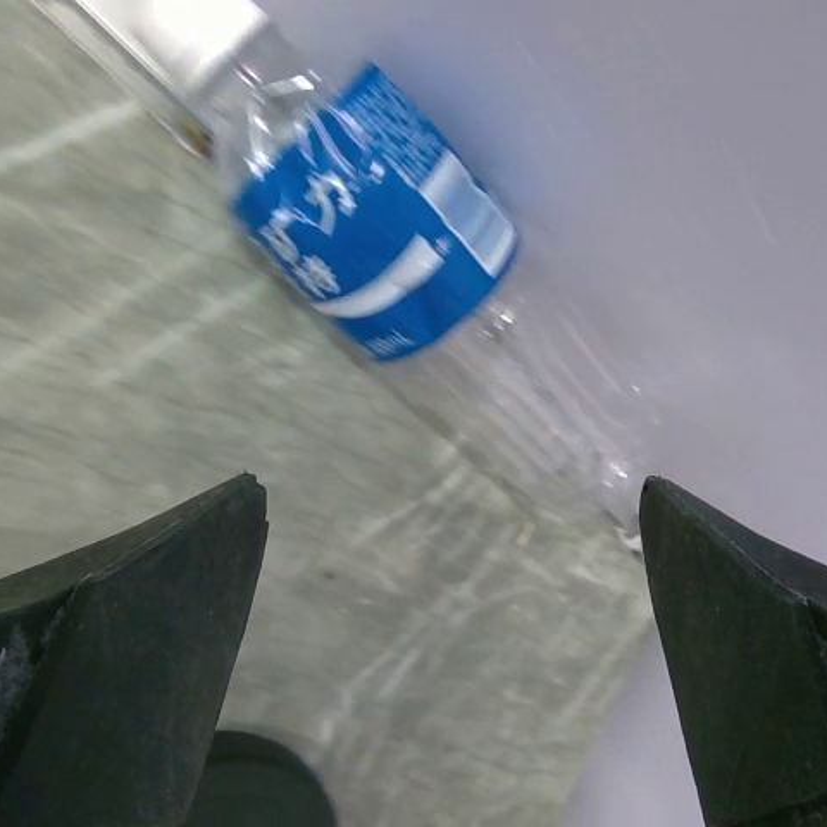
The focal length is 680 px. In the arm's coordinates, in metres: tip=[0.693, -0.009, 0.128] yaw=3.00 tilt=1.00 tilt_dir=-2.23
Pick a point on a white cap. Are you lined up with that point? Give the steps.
White cap: pixel (188, 35)
Spot straight below the gripper: (279, 451)
Gap right in the image ≈ -0.038 m
Gap up in the image ≈ 0.112 m
Image right, in the arm's axes = (cos(yaw), sin(yaw)) = (cos(3.00), sin(3.00)) = (-0.990, 0.141)
Image up, in the arm's axes = (-sin(yaw), cos(yaw)) = (-0.141, -0.990)
Move = gap right * image right + gap up * image up = -0.038 * (-0.990, 0.141) + 0.112 * (-0.141, -0.990) = (0.022, -0.116) m
Goal = tip + move = (0.693, -0.009) + (0.022, -0.116) = (0.715, -0.125) m
Length of the move = sqrt(0.022^2 + (-0.116)^2) = 0.118 m
Lined up (within 0.02 m)? 0.118 >= 0.02, so no
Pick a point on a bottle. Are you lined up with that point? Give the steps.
Bottle: pixel (341, 180)
Spot straight below the gripper: (279, 451)
Gap right in the image ≈ -0.003 m
Gap up in the image ≈ 0.077 m
Image right, in the arm's axes = (cos(yaw), sin(yaw)) = (cos(3.00), sin(3.00)) = (-0.990, 0.141)
Image up, in the arm's axes = (-sin(yaw), cos(yaw)) = (-0.141, -0.990)
Move = gap right * image right + gap up * image up = -0.003 * (-0.990, 0.141) + 0.077 * (-0.141, -0.990) = (-0.008, -0.077) m
Goal = tip + move = (0.693, -0.009) + (-0.008, -0.077) = (0.685, -0.086) m
Length of the move = sqrt((-0.008)^2 + (-0.077)^2) = 0.077 m
Lined up (within 0.02 m)? 0.077 >= 0.02, so no
